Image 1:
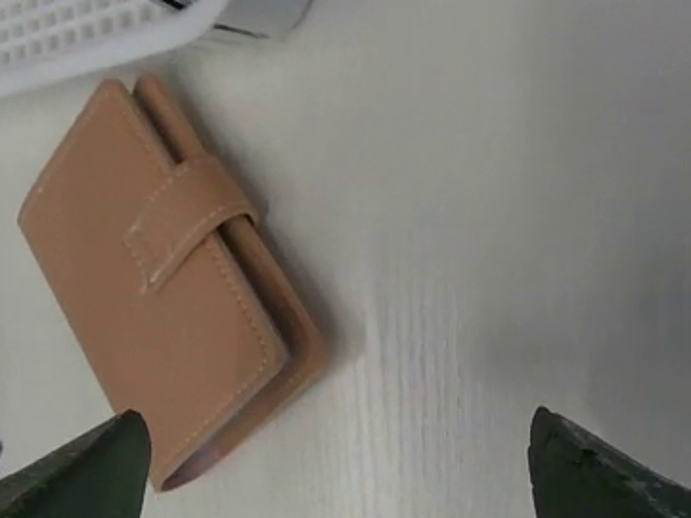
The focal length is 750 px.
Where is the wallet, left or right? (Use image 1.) Left.
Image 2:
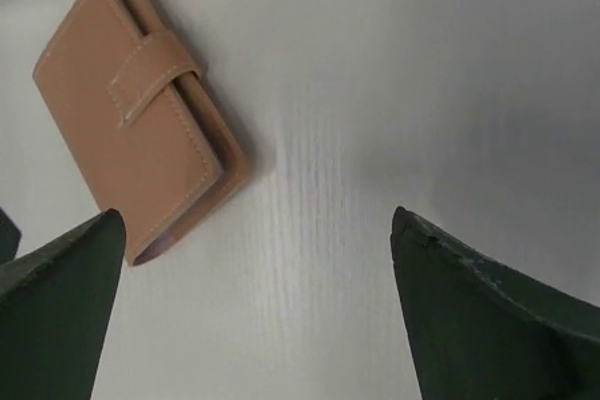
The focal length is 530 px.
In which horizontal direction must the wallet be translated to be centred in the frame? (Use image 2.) Right.
